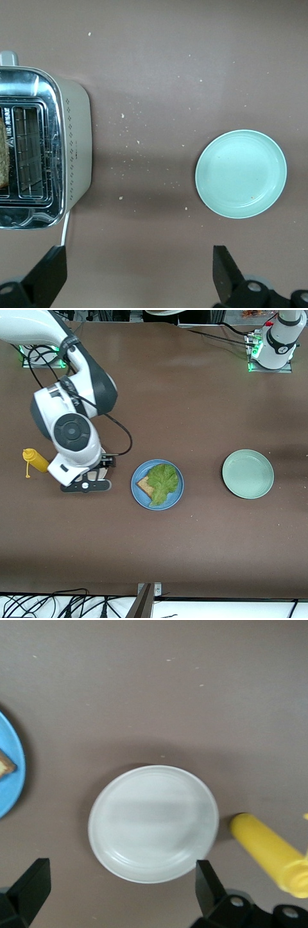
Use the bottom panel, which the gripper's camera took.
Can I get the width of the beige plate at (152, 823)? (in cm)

Around 20.1 cm

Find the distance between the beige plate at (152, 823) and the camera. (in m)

Around 0.398 m

